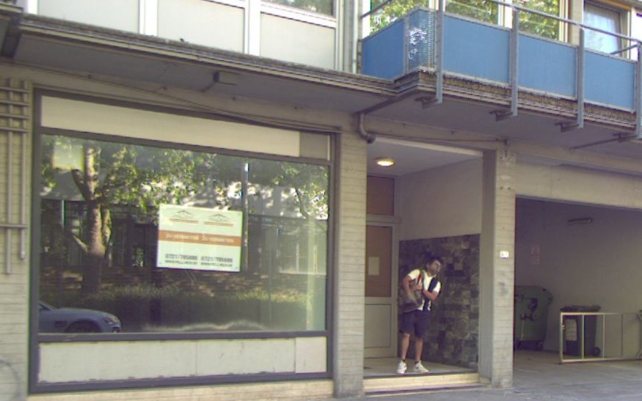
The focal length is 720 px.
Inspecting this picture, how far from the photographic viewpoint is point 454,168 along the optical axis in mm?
11269

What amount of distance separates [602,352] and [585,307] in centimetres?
98

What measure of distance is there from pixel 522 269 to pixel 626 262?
310 centimetres

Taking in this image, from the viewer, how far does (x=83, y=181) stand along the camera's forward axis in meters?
14.7

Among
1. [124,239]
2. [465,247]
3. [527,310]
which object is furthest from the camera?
[124,239]

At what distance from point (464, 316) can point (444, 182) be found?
2.11 metres

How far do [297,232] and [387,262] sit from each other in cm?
299

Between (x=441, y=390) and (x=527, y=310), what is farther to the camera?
(x=527, y=310)

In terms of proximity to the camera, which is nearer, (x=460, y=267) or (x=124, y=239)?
(x=460, y=267)

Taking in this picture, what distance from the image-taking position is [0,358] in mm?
7359

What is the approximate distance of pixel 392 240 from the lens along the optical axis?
12.6 metres

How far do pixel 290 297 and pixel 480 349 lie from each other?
292 cm

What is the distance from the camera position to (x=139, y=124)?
329 inches

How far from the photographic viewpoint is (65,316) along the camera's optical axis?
21.0m

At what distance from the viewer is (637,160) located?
39.5ft

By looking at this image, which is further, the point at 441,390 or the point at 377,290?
the point at 377,290

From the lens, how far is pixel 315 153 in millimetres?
9380

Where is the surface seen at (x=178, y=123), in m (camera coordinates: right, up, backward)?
(-1.62, 0.83, -8.54)

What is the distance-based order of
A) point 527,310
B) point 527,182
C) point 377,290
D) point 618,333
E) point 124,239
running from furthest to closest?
point 124,239, point 527,310, point 618,333, point 377,290, point 527,182

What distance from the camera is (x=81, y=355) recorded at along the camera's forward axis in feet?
25.7

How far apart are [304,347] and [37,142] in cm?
386

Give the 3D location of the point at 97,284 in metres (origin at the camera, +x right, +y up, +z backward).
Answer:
(-6.53, -2.41, -21.43)

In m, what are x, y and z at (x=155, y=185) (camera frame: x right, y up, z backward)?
(-2.69, 0.20, -12.16)
